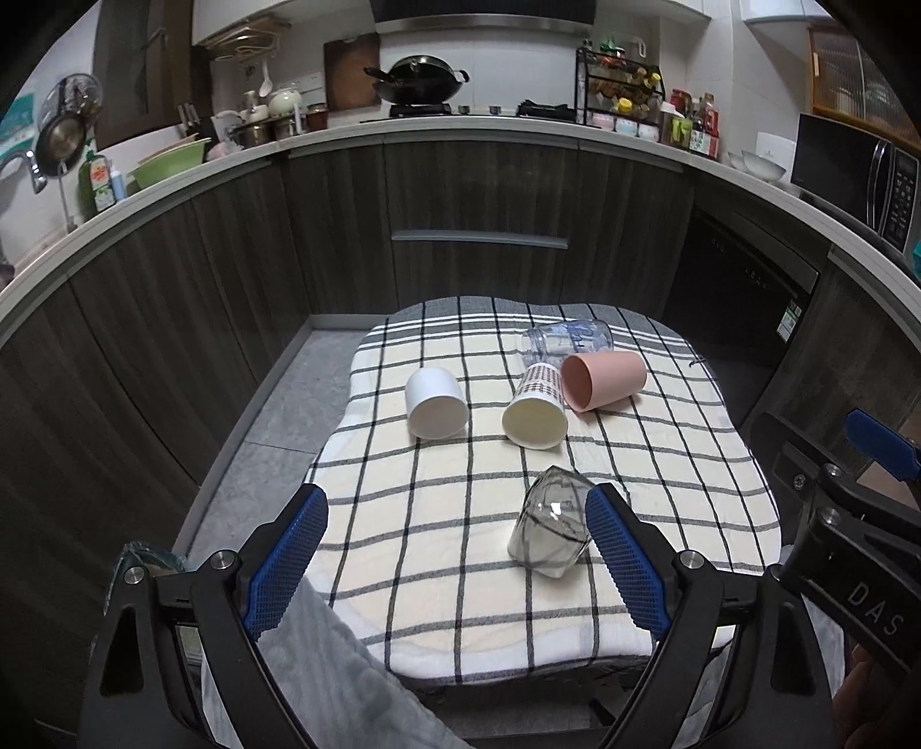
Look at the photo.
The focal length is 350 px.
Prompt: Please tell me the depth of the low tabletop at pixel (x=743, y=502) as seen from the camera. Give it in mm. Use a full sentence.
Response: The low tabletop at pixel (x=743, y=502) sits 324 millimeters from the camera.

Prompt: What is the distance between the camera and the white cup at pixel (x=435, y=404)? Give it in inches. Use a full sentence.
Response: Along the camera's viewing axis, the white cup at pixel (x=435, y=404) is 14.8 inches out.

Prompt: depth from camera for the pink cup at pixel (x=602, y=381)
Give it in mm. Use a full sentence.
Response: From where the picture was taken, the pink cup at pixel (x=602, y=381) is about 405 millimeters away.

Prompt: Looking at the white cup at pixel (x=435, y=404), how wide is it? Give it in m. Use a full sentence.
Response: For the white cup at pixel (x=435, y=404), the width is 0.066 meters.

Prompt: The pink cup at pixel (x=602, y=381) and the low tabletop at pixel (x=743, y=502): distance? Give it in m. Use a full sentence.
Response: The Euclidean distance from the pink cup at pixel (x=602, y=381) to the low tabletop at pixel (x=743, y=502) measures 0.257 meters.

